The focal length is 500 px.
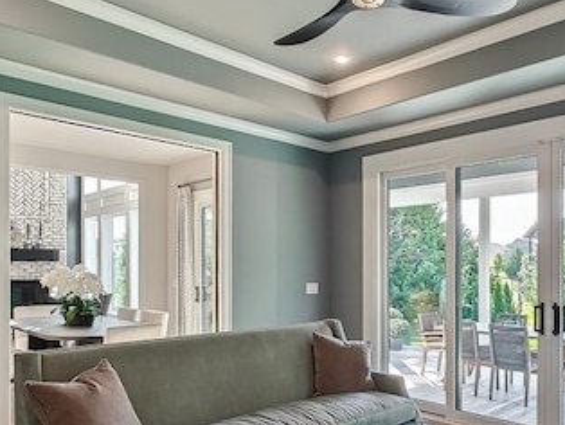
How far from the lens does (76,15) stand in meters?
3.39

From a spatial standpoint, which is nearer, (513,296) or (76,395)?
(76,395)

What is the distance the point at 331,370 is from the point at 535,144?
7.55ft

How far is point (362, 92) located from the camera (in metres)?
4.40

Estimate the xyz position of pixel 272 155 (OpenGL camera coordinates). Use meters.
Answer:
(-0.05, 0.54, -5.08)

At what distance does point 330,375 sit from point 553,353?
1698 mm

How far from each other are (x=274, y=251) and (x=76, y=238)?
5457 millimetres

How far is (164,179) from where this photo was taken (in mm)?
7643

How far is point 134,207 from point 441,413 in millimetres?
5627

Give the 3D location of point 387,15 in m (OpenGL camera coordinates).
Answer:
(0.71, 1.27, -3.30)

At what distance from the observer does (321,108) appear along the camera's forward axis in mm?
4728

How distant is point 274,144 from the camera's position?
5.10 meters

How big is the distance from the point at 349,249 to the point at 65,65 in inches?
115

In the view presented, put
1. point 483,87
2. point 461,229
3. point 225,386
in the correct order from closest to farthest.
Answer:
1. point 225,386
2. point 483,87
3. point 461,229

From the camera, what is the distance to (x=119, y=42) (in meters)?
3.54

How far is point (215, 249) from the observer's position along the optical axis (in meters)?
4.75

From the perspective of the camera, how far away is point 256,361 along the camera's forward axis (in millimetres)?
3164

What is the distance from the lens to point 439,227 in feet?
14.5

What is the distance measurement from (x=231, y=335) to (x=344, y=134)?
2673 millimetres

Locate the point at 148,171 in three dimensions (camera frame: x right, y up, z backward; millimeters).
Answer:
(-1782, 534, -7542)

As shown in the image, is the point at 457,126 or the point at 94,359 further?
the point at 457,126

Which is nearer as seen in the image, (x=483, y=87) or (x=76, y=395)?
(x=76, y=395)

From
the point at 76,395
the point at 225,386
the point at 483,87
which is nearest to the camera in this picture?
the point at 76,395
